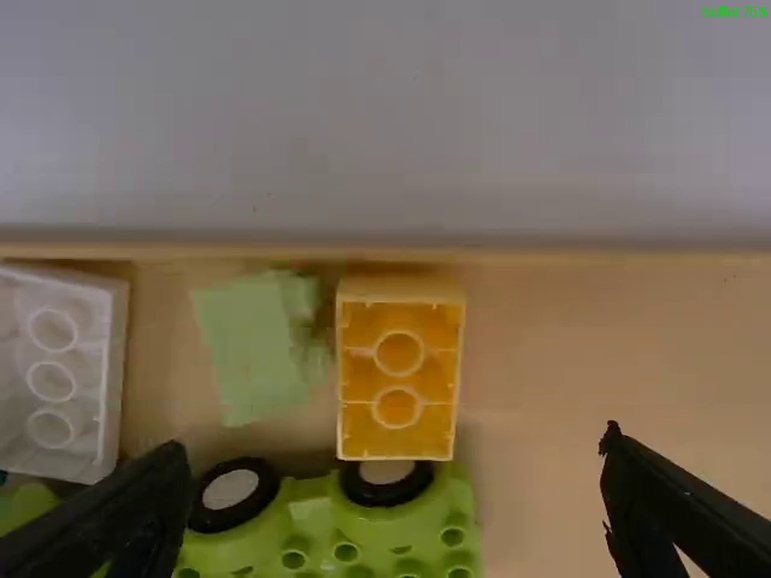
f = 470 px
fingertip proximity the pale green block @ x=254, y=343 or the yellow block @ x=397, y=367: the yellow block
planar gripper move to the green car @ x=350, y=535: left 1.4 cm, down 5.2 cm
